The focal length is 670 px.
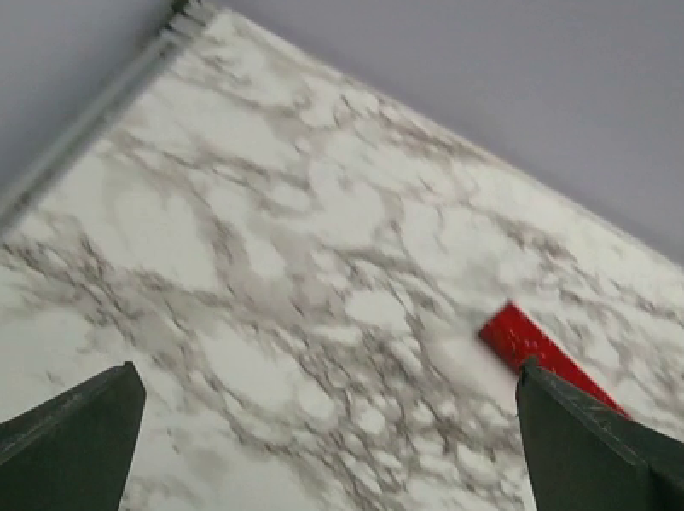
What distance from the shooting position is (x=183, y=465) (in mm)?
425

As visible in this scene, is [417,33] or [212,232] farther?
[417,33]

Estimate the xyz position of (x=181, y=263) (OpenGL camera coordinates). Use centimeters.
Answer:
(-12.2, -0.6, -51.1)

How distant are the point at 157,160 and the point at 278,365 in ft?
0.660

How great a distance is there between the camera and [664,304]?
0.688 meters

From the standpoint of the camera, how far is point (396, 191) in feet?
2.095

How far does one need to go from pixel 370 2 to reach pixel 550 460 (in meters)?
0.603

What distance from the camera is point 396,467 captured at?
0.477m

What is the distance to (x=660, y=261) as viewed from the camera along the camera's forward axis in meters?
0.728

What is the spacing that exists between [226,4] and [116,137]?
0.232 metres

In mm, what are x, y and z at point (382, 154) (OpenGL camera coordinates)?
(40, 98, -661)

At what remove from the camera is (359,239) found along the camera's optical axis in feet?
1.929

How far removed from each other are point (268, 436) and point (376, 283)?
16.9 cm

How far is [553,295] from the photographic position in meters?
0.635

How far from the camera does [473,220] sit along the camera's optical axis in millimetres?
653

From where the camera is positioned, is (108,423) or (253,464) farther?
(253,464)

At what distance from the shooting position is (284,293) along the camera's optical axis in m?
0.527

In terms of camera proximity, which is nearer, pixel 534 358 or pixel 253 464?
pixel 253 464

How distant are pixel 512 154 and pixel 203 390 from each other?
16.98 inches

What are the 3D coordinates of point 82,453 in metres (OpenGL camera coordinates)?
(-0.046, -0.036, -0.118)

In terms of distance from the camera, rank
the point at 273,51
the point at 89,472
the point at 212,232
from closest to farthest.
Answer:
the point at 89,472 → the point at 212,232 → the point at 273,51

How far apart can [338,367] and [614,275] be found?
343 millimetres

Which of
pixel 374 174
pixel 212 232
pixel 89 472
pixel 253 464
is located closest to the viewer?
pixel 89 472
